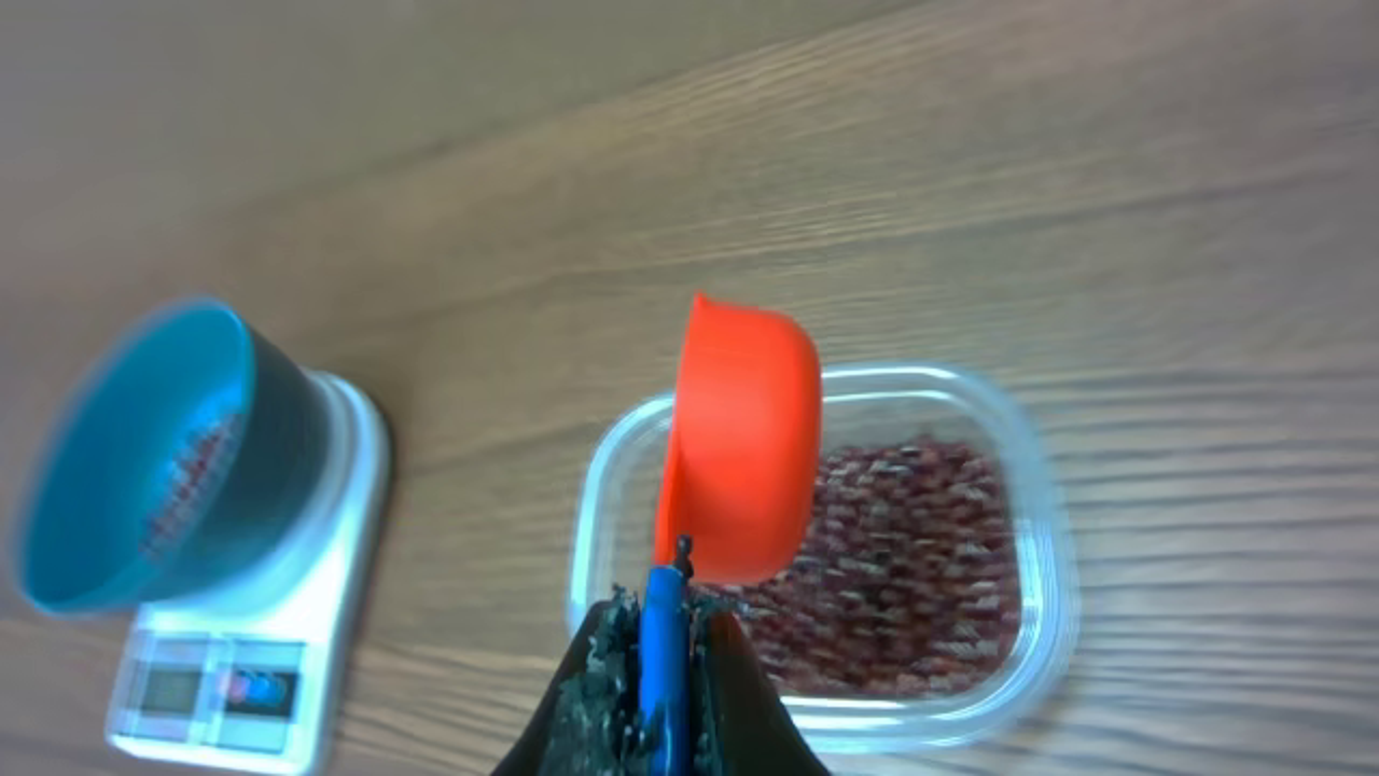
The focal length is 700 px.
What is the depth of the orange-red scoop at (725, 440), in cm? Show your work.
True size ~ 3.0 cm
Opposite edges: (671, 432), (818, 455)
Size in pixels = sqrt((818 - 671)**2 + (455 - 432)**2) = 149 px
Depth = focal length * true size / size in pixels = 700 * 3.0 / 149 = 14.1 cm
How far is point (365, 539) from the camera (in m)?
0.391
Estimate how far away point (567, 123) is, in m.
0.502
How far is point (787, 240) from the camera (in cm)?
37.5
